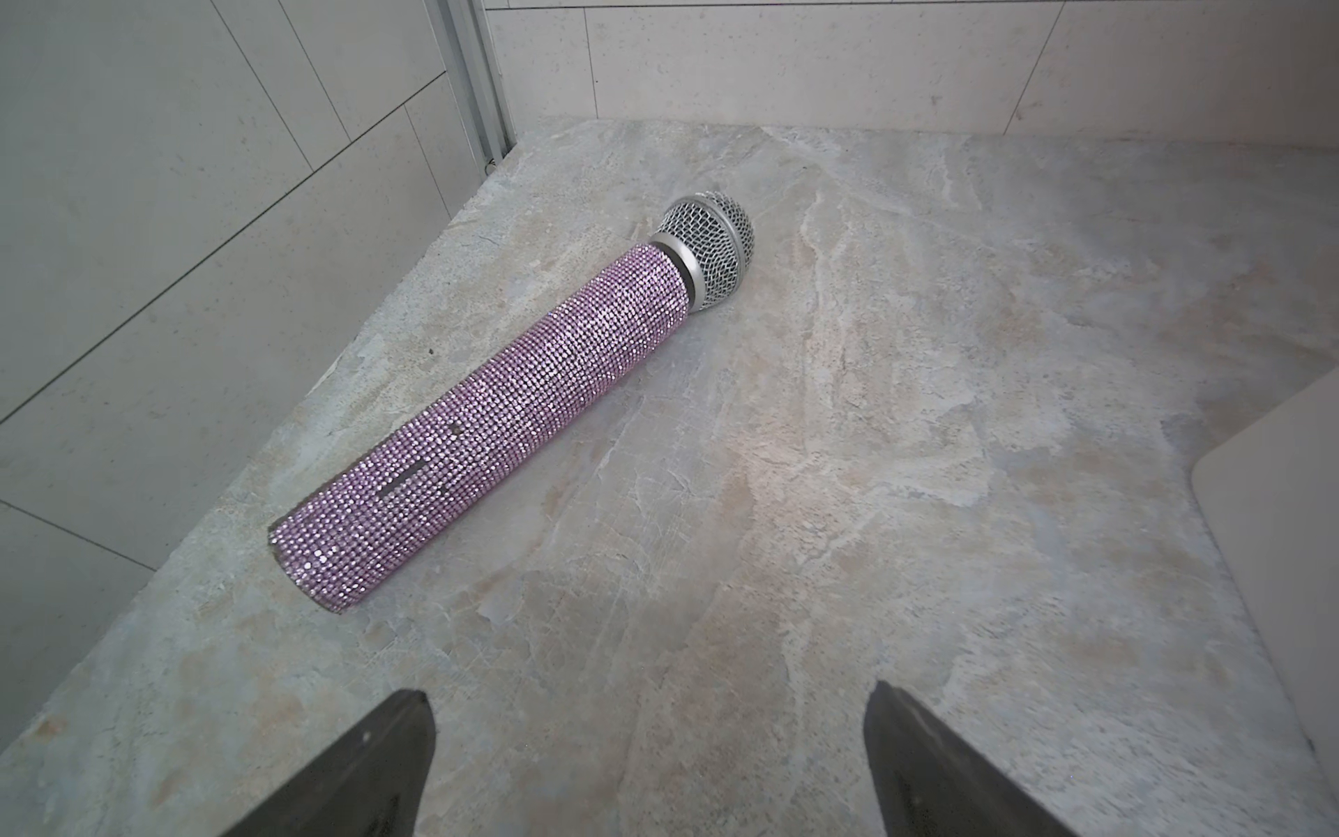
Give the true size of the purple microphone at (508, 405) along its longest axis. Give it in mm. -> 221
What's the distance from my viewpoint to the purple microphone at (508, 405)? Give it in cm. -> 17.6
